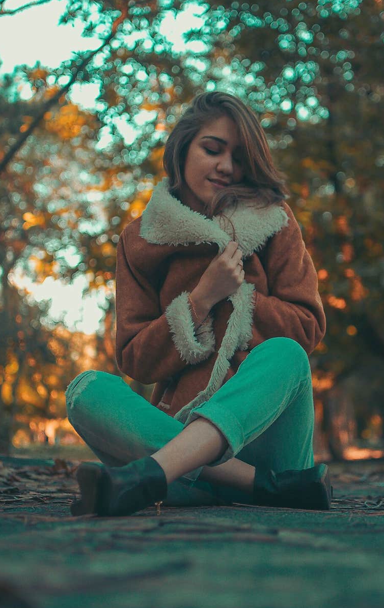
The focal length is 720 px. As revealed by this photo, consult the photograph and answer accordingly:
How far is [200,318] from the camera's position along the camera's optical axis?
3.00 m

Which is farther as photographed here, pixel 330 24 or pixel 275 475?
pixel 330 24

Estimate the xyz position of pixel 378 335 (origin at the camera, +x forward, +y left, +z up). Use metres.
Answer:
(12.63, -3.28, -0.55)

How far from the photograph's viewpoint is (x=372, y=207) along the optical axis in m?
10.0

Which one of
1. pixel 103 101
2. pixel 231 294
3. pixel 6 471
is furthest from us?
pixel 103 101

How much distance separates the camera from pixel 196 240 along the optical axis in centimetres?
312

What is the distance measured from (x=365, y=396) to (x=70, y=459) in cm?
1904

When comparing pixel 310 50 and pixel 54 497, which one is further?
pixel 310 50

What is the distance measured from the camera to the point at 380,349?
12.8 m

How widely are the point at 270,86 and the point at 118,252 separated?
27.3 ft

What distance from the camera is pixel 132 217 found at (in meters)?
11.6

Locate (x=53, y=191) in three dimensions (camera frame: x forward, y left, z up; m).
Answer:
(20.61, 3.97, 3.24)

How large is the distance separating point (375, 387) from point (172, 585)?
837 inches

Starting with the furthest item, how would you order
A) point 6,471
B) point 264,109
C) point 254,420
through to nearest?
1. point 264,109
2. point 6,471
3. point 254,420

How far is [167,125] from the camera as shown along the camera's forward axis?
11.4 m

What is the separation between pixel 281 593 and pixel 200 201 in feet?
7.95

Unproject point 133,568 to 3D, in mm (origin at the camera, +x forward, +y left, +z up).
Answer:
(1354, 109, -495)

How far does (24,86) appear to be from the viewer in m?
8.60

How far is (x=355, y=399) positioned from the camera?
89.7ft

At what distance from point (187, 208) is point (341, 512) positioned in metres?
1.45

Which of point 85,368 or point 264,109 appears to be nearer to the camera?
point 264,109

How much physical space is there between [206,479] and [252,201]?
1300 millimetres

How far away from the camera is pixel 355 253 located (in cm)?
1068
